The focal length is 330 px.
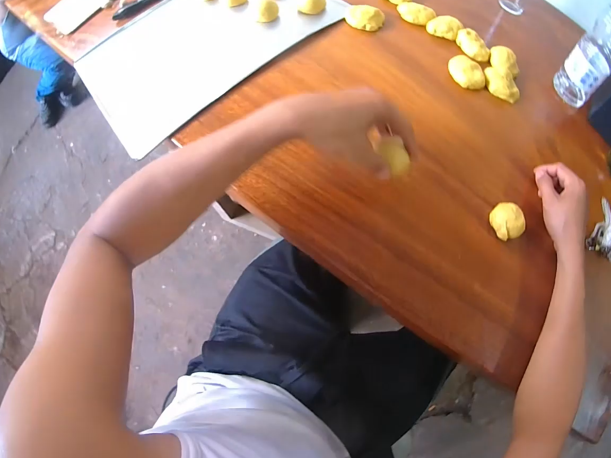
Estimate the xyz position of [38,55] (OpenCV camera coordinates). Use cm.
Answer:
(-125.9, -79.1, 98.0)

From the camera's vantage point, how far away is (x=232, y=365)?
1.528 ft

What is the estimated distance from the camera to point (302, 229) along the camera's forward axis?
0.377m

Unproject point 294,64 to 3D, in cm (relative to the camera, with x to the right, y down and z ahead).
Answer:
(-1.5, -24.8, 44.9)

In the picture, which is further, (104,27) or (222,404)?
(104,27)

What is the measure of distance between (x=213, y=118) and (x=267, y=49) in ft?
0.487

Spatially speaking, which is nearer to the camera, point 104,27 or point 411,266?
point 411,266

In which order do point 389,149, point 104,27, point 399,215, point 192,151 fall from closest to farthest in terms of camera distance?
point 192,151, point 389,149, point 399,215, point 104,27

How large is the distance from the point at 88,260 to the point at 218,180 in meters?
0.136

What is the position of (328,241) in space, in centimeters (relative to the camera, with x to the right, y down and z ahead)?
(2.6, 1.5, 36.9)

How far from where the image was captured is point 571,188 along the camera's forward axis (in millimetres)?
318

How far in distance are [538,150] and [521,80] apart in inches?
6.36

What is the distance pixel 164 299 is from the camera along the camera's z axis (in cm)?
110.5

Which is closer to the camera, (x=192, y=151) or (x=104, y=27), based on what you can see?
(x=192, y=151)

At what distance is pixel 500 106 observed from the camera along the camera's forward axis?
42.9cm

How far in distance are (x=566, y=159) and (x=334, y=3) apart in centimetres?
48.7

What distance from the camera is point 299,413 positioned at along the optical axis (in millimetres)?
398

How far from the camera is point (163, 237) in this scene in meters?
0.295

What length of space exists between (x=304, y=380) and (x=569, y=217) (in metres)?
0.438

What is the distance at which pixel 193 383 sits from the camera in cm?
46.8

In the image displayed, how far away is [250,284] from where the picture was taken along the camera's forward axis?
22.42 inches

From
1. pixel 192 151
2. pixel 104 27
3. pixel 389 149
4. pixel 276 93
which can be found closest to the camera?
pixel 192 151

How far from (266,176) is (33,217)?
1557mm
